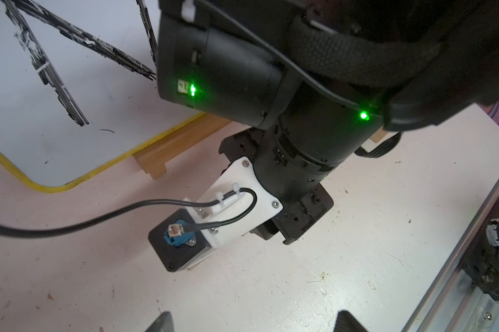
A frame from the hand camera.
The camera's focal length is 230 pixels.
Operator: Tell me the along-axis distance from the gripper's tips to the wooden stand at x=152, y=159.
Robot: Roughly 18.4 cm.
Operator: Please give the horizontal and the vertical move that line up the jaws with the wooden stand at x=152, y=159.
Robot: Left 11.3 cm, then up 0.7 cm.
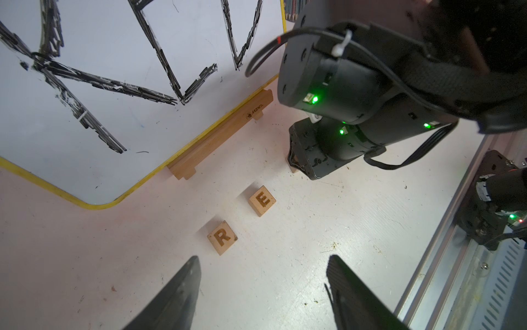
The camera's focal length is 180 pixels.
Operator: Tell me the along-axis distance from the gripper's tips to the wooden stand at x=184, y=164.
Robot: Roughly 16.0 cm.
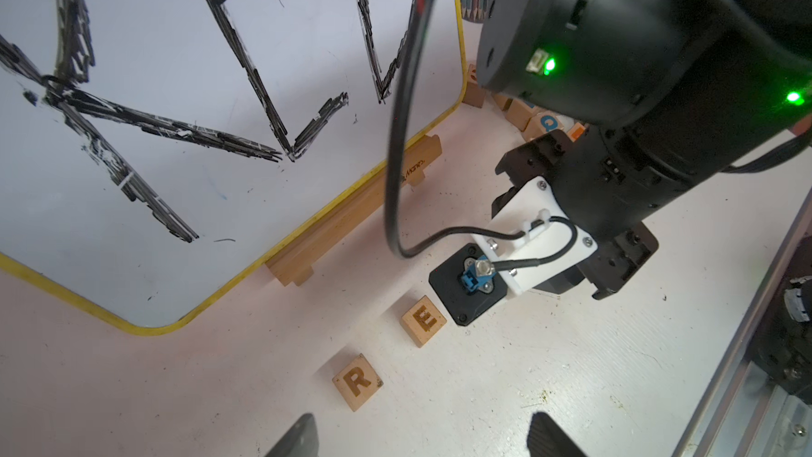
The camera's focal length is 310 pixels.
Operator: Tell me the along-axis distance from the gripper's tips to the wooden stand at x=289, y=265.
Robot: Roughly 15.8 cm.
